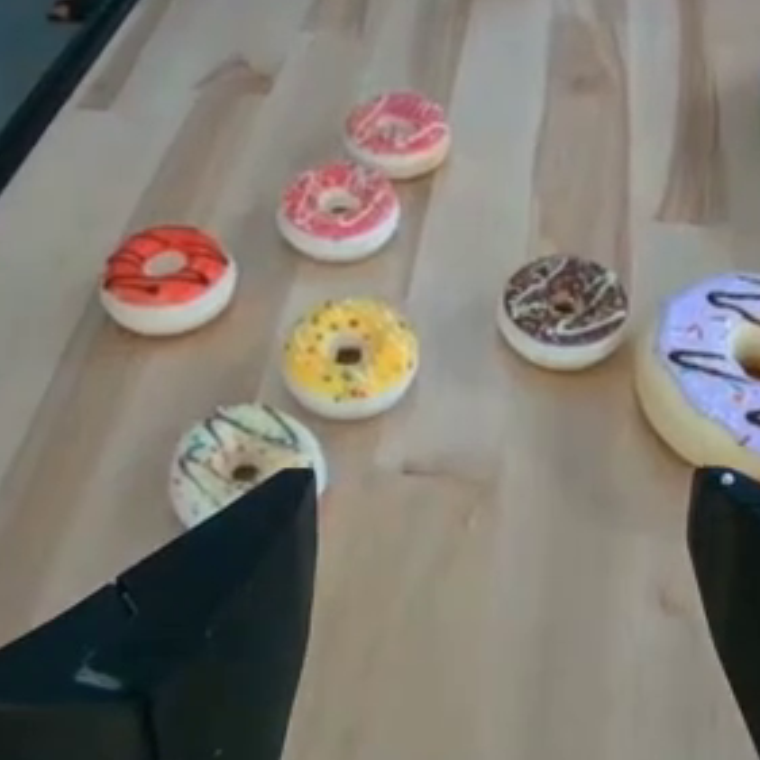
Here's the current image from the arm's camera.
Question: Does a 10 centimetres opening suffice to grasp the yellow donut across its width? Return a boolean.
Answer: True

Question: For this image, determine the depth of the yellow donut. Round it. Don't use digits.
Answer: Thirty-one centimetres

